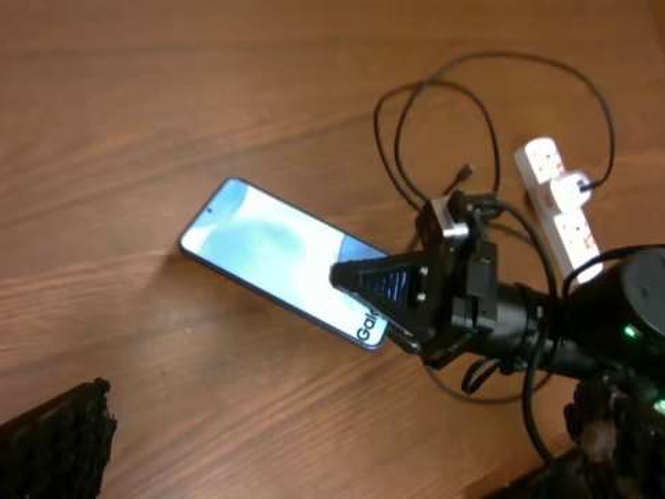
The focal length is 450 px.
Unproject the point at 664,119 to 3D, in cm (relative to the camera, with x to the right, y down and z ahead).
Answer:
(58.3, -22.8, 78.8)

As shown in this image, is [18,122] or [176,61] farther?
[176,61]

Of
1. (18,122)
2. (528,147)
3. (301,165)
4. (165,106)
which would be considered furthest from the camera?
(528,147)

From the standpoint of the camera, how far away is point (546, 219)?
0.618 m

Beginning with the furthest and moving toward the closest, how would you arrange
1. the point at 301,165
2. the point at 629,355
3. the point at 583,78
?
the point at 583,78
the point at 301,165
the point at 629,355

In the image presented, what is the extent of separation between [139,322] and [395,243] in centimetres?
29.2

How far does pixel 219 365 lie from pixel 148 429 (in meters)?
0.083

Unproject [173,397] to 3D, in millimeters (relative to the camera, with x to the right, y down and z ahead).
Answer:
(-150, 139, 421)

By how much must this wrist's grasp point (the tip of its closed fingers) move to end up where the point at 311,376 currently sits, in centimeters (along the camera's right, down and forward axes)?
(-2.1, 10.0, 38.0)

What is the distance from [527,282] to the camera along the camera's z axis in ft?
1.999

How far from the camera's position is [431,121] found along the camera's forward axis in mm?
586

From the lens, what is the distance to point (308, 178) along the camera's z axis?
0.507m

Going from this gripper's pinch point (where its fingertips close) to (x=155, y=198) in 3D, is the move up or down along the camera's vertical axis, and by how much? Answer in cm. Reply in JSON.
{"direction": "up", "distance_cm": 8.4}

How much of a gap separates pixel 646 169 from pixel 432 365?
63.8 centimetres

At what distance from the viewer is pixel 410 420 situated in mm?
513

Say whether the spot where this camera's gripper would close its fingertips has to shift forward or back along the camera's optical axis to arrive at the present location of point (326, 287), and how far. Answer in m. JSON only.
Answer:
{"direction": "forward", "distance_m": 0.222}

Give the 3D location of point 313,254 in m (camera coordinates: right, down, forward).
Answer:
(-0.014, 0.004, 0.328)

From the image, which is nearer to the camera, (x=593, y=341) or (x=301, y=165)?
(x=593, y=341)

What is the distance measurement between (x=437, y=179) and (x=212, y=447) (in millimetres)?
401

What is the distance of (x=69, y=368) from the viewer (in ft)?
1.289

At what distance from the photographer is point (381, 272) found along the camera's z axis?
32.2 cm

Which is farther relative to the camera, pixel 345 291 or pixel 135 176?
pixel 135 176

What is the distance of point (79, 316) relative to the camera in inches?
15.80

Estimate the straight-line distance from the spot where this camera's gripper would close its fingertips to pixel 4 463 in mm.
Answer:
56

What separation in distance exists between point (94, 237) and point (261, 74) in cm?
24.9

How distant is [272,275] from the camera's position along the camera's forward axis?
1.029 feet

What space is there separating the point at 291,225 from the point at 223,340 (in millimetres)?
173
